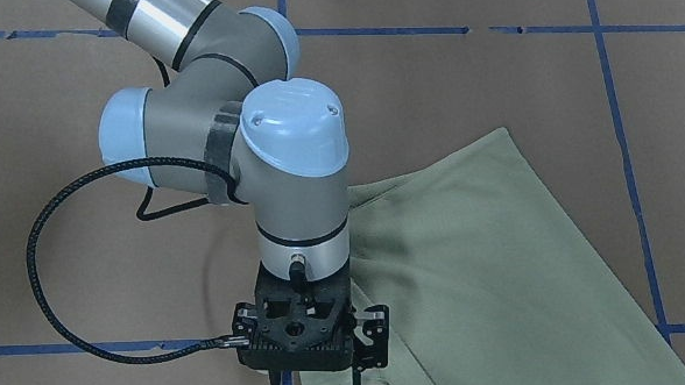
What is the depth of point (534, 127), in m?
0.960
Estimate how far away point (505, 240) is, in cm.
86.5
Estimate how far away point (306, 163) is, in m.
0.573
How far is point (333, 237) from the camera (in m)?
0.632
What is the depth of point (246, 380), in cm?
81.5
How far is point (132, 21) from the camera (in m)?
0.695
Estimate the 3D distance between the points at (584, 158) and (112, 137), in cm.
56.5
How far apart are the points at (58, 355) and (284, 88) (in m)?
0.404
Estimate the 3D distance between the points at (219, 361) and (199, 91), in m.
0.305
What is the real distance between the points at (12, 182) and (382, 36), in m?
0.473
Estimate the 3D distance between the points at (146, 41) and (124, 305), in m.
0.285
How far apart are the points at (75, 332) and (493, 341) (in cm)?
43.3
